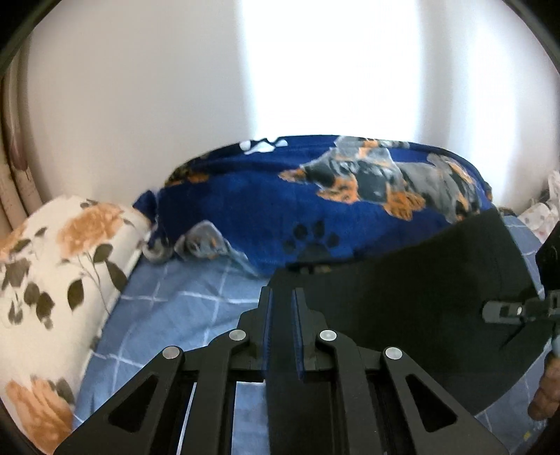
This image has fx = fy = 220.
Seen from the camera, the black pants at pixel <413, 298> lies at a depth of 15 centimetres.
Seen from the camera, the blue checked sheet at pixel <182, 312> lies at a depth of 28 centimetres.
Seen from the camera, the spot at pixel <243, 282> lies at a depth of 32 centimetres.
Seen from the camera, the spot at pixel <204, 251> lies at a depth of 32 centimetres.
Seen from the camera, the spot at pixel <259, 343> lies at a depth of 8 centimetres.
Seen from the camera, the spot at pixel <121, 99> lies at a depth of 30 centimetres.
